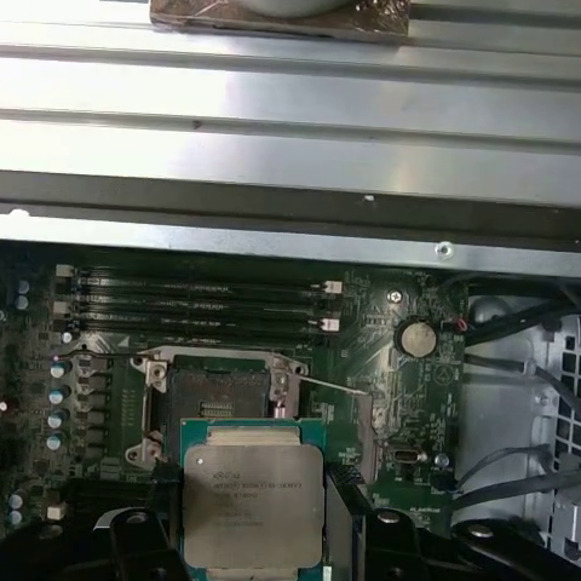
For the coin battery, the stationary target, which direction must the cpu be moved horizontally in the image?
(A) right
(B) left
A
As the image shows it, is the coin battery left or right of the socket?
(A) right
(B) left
A
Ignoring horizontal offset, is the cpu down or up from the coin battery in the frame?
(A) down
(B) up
A
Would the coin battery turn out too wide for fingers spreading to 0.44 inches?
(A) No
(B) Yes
B
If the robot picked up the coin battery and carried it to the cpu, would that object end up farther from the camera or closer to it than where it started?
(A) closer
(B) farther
A
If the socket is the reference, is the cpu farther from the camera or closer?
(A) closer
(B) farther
A
